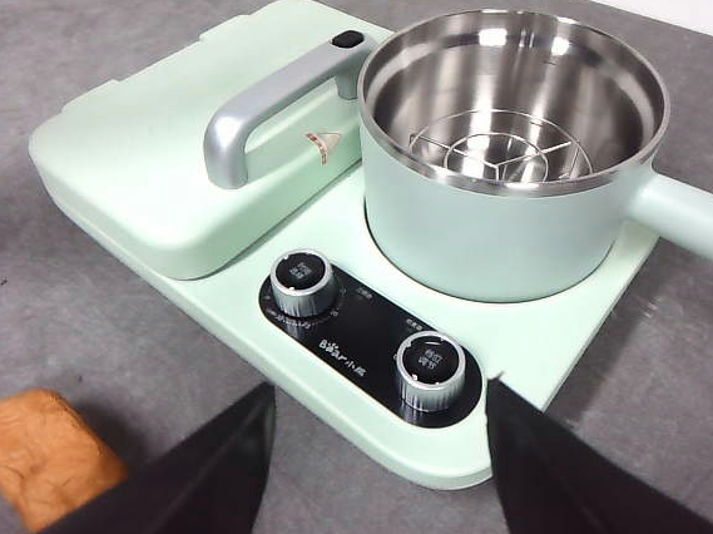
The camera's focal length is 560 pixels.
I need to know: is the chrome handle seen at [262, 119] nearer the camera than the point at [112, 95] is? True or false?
true

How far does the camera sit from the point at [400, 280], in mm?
318mm

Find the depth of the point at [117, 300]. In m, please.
0.387m

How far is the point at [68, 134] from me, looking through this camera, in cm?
36.5cm

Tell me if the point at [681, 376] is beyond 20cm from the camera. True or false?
true

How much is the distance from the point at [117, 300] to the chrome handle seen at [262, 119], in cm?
16.8cm

